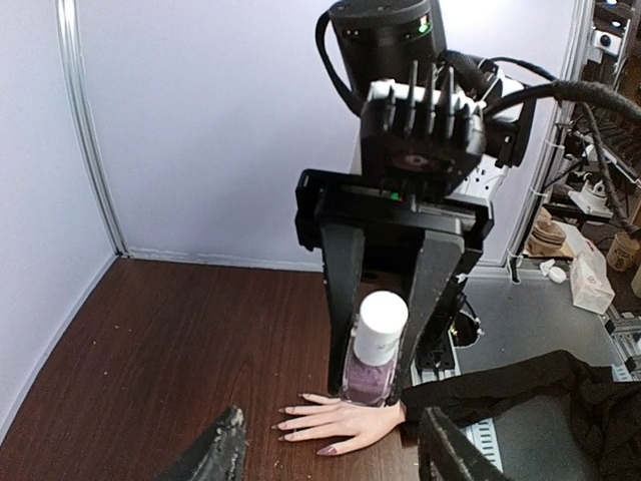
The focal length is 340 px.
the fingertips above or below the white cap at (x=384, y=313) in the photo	below
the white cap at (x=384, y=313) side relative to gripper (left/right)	right
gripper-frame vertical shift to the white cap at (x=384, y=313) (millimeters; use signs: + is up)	24
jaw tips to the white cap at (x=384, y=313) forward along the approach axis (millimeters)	26
